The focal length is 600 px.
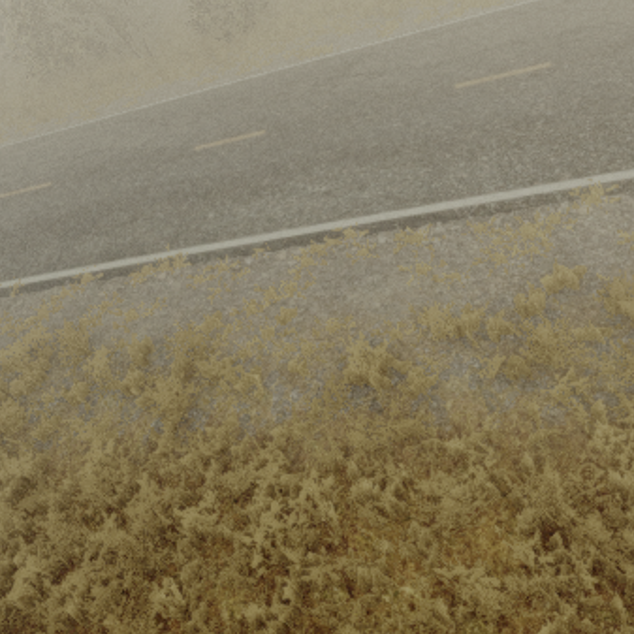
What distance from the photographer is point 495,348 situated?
7944 millimetres

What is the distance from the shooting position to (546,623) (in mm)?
6157

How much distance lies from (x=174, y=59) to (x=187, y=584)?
16.4 m

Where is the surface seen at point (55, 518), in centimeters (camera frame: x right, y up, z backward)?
(-317, -235, -742)

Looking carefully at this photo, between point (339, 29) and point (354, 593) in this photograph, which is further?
point (339, 29)

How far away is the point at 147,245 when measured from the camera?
1136cm

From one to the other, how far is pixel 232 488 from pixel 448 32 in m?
11.6

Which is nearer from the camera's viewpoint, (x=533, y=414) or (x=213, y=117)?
(x=533, y=414)

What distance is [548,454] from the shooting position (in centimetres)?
707

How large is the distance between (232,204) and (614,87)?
702cm

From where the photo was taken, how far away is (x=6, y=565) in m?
7.68

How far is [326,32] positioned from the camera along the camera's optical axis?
16.7 metres

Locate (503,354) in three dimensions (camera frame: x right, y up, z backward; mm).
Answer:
(2217, -372, -7864)

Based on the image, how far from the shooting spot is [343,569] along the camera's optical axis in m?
6.89

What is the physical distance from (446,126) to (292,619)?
8322 millimetres

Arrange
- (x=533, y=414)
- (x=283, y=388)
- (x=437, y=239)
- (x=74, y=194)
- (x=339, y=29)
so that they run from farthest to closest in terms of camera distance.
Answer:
1. (x=339, y=29)
2. (x=74, y=194)
3. (x=437, y=239)
4. (x=283, y=388)
5. (x=533, y=414)

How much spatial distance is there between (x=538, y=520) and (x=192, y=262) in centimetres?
675

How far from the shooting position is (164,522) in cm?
764

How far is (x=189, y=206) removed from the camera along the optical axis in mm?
11812

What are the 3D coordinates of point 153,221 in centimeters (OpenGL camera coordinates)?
(-336, 199, -1183)

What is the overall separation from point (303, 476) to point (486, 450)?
2.06 m

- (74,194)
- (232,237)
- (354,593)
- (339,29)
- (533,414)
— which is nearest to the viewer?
(354,593)

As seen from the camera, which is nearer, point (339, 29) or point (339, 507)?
point (339, 507)
